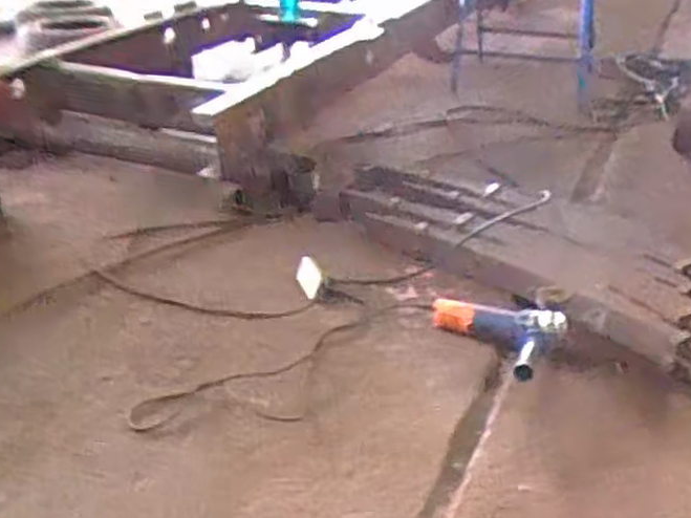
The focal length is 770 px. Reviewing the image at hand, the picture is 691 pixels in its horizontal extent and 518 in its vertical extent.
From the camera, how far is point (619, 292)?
60.67 inches

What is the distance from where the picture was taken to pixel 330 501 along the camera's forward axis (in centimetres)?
114.3

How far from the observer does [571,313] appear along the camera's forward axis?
1491mm

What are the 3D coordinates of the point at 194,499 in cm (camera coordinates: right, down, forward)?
(-22.4, 35.7, 113.6)

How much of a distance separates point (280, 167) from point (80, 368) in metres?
0.78

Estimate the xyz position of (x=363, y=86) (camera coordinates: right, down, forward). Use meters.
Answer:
(0.063, -0.617, 2.758)

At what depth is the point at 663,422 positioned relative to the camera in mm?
1317

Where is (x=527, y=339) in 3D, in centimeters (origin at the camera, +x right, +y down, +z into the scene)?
(34.2, 15.0, 146.0)

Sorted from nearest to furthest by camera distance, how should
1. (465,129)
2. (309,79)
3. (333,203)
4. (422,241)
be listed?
(422,241)
(333,203)
(309,79)
(465,129)

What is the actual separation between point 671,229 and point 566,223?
0.32 metres

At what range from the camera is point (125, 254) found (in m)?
1.82

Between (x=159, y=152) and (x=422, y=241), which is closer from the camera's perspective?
(x=422, y=241)

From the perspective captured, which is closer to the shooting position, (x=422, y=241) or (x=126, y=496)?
(x=126, y=496)

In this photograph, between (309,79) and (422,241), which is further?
(309,79)

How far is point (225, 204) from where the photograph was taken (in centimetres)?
208.2

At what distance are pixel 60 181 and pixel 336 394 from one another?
1.23 m

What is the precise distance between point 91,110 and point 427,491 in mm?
1573

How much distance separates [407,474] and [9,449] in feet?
2.12

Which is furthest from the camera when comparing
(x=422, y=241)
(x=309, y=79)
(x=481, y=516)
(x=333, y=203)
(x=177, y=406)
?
(x=309, y=79)

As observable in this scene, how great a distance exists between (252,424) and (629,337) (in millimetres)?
732

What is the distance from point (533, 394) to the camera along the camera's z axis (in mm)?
1383

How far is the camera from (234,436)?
1249 mm

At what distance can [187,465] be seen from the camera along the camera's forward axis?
47.31 inches
